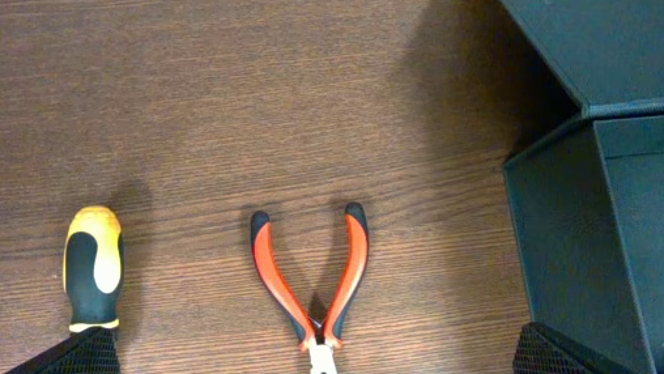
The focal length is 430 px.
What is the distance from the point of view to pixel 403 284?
0.831ft

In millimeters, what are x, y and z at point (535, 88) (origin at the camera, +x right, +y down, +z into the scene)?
(135, -65, 287)

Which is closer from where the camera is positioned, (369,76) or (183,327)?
(183,327)

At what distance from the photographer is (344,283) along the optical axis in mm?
240

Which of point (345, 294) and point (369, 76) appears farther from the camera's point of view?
point (369, 76)

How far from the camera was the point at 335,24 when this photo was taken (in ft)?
0.95

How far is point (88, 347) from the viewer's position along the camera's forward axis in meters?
0.08

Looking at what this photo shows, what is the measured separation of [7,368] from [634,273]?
1.227 feet

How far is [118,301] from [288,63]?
0.18 meters

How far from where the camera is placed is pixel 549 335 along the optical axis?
8.4cm

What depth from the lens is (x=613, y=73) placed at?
0.21 m

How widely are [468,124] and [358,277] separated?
4.84 inches

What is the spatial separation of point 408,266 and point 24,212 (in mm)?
235

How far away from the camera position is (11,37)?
27.4cm

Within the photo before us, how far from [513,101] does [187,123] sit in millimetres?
212

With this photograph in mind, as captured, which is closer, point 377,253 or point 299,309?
point 299,309

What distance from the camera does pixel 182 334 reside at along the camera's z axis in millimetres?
240

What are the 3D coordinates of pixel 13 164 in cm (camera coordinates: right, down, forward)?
(-19.7, -1.4, 25.5)

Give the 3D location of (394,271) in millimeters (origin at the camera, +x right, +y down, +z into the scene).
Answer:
(37, 51, 255)

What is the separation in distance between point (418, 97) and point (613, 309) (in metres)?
0.16

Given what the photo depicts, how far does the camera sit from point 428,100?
0.28 meters
